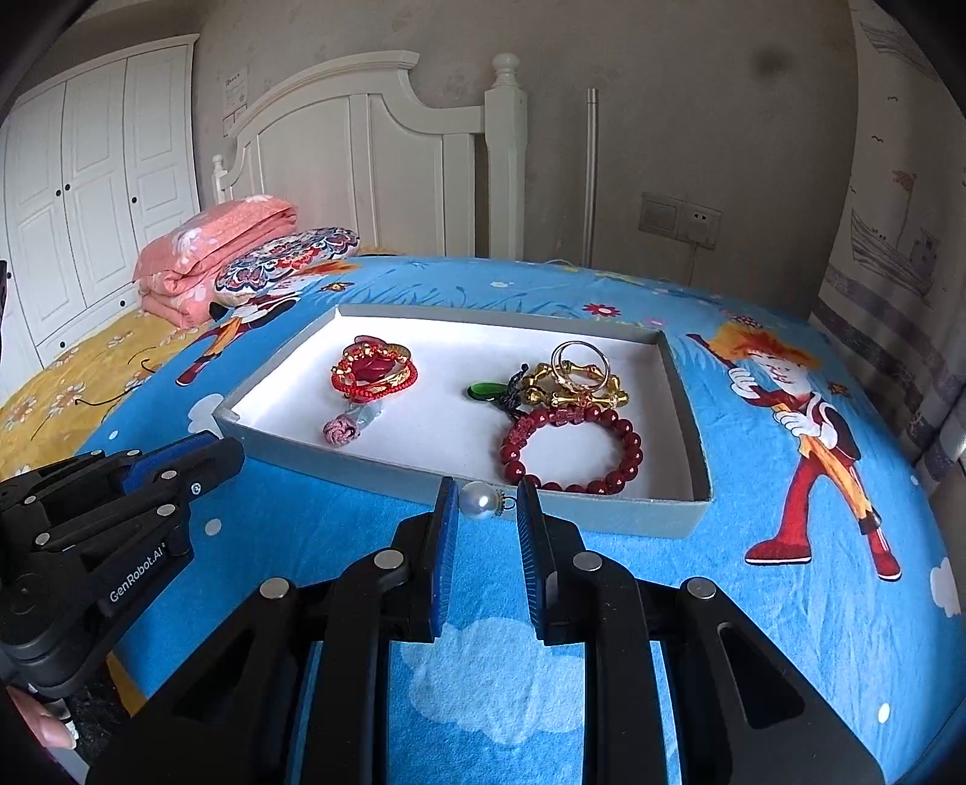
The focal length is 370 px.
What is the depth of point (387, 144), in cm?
80.0
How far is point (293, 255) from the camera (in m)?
0.681
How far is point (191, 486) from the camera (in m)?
0.111
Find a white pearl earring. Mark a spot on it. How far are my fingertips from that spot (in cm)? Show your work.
Where the fingertips would meet: pixel (488, 502), depth ≈ 12.9 cm
White pearl earring: pixel (480, 500), depth ≈ 12.2 cm
Ahead = object depth - fingertip depth = 12.2 - 12.9 = -0.7 cm
Right of the fingertips ≈ -0.3 cm
Down from the fingertips ≈ -0.3 cm
Straight-line distance = √(ahead² + right² + down²) = √((-0.7)² + (-0.3)² + (-0.3)²) = 0.8 cm
